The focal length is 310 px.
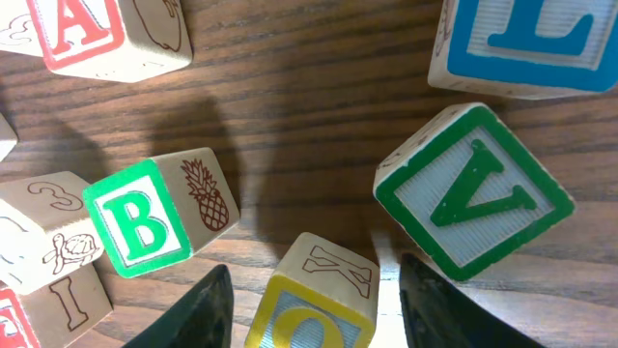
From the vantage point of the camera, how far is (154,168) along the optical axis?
8.5 centimetres

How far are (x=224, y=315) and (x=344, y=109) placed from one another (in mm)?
70

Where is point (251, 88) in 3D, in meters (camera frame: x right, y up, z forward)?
(-0.018, 0.028, 0.105)

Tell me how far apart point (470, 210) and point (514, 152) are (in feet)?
0.047

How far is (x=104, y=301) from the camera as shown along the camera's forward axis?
0.137 metres

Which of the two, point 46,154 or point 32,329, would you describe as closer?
point 32,329

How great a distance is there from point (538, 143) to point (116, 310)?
0.174 meters

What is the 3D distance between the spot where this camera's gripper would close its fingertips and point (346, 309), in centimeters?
1.9

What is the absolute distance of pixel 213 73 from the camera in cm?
10.8

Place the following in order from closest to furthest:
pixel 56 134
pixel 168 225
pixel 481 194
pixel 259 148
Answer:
pixel 481 194
pixel 168 225
pixel 259 148
pixel 56 134

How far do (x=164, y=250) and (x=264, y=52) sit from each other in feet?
0.224

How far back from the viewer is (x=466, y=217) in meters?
0.067

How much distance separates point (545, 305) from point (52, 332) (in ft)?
0.556

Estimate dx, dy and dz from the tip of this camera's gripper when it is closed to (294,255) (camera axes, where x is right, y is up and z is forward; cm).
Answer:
(-0.3, 1.1, -0.4)

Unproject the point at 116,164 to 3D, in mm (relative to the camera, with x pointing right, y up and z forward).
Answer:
(-76, 3, 125)

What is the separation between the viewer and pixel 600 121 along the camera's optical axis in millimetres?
83

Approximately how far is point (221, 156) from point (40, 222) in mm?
62

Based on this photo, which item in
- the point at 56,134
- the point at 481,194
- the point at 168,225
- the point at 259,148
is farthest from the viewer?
the point at 56,134

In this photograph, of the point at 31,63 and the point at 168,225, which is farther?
the point at 31,63

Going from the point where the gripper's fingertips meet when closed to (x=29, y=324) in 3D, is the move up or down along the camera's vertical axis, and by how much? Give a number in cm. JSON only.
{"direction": "down", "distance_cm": 1.9}

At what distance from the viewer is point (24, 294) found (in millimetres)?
108

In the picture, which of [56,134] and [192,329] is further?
[56,134]

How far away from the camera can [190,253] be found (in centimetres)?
8.7

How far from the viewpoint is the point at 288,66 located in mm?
101

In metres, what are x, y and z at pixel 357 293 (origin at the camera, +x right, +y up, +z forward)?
(0.014, -0.033, 0.084)

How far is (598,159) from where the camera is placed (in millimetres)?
84

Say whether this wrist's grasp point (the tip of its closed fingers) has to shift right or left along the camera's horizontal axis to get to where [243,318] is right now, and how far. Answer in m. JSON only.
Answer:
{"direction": "left", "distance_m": 0.024}
